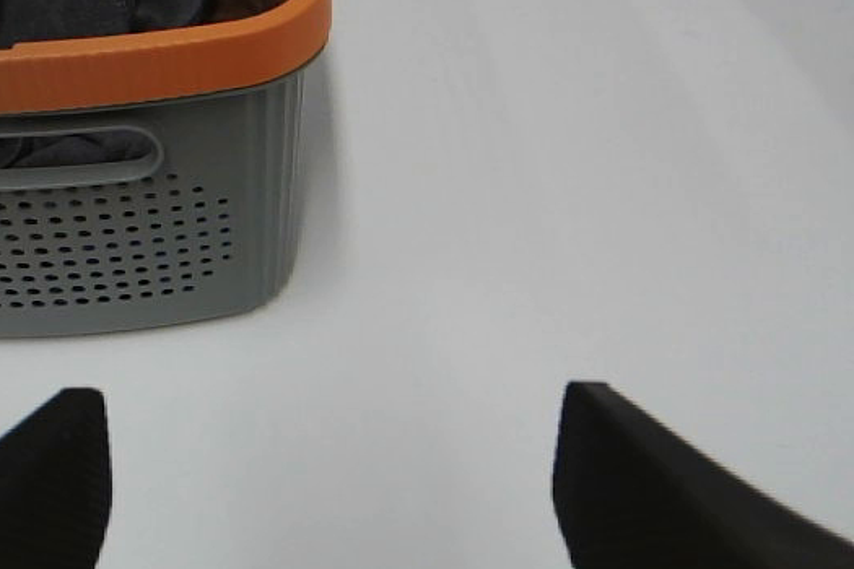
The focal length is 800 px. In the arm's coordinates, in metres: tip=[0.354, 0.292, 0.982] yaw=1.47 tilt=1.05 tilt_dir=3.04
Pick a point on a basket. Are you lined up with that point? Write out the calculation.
Basket: pixel (57, 252)
Where the gripper would land if lowered straight down: below the image
Gap right in the image: about -0.119 m
Gap up in the image: about 0.171 m
Image right, in the arm's axes = (cos(yaw), sin(yaw)) = (cos(1.47), sin(1.47)) = (0.101, 0.995)
Image up, in the arm's axes = (-sin(yaw), cos(yaw)) = (-0.995, 0.101)
Move = gap right * image right + gap up * image up = -0.119 * (0.101, 0.995) + 0.171 * (-0.995, 0.101) = (-0.182, -0.101) m
New position = tip + move = (0.354, 0.292) + (-0.182, -0.101) = (0.172, 0.191) m
Length of the move = sqrt((-0.182)^2 + (-0.101)^2) = 0.208 m
Lined up (within 0.02 m)? 0.208 >= 0.02, so no
